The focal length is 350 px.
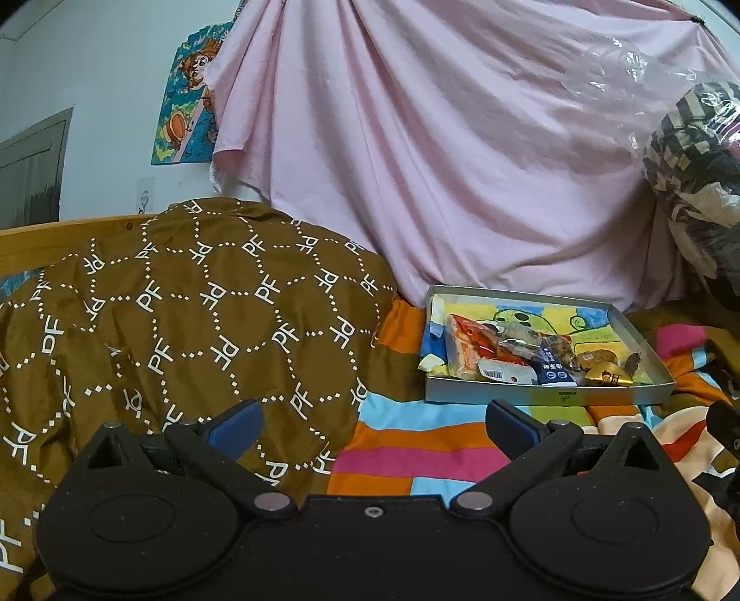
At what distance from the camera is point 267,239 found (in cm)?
44.4

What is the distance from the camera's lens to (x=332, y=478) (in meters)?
0.286

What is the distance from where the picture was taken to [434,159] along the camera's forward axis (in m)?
0.548

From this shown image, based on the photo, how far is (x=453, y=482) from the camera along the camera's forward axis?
0.284 meters

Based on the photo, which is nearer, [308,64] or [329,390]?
[329,390]

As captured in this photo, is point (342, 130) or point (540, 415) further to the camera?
point (342, 130)

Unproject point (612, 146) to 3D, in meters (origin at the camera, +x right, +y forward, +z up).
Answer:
(0.460, 0.490, 0.332)

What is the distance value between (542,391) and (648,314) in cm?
33.1

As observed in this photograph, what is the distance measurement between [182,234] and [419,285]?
0.376 m

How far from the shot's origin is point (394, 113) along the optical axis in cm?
54.2

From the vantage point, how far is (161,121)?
2.035 ft

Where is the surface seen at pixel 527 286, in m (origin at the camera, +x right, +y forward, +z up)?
(0.266, 0.560, 0.056)

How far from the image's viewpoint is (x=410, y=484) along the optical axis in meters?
0.282

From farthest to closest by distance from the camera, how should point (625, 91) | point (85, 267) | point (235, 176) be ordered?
point (235, 176) → point (625, 91) → point (85, 267)

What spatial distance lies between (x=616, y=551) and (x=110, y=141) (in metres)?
1.103

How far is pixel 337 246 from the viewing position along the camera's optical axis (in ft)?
1.558

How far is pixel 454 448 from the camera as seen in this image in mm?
319

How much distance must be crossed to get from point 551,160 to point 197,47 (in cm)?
83.6

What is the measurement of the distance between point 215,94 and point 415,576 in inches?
26.78

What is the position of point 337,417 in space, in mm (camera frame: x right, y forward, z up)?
(-38, 346, -102)

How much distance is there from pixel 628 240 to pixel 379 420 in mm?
586

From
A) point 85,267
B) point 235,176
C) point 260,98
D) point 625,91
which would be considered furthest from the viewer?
point 235,176

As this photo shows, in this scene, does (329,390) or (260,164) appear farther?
(260,164)
